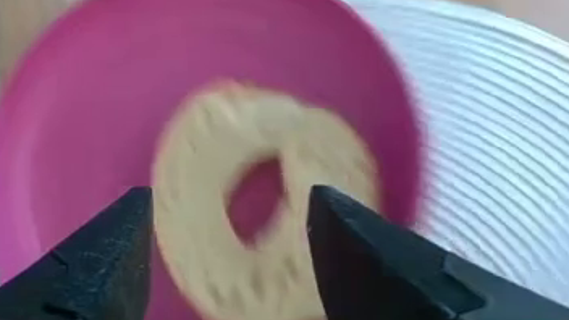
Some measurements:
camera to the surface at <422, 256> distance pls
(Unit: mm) Close to 80mm.
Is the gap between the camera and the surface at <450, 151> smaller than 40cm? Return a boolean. True
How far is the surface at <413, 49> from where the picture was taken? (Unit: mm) 266mm or so.
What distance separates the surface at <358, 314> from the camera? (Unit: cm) Depth: 8.9cm.
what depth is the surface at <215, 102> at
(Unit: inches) The surface at <215, 102> sits about 8.9in away.
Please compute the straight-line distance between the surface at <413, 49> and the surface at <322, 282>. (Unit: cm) Roughly 18.8cm.
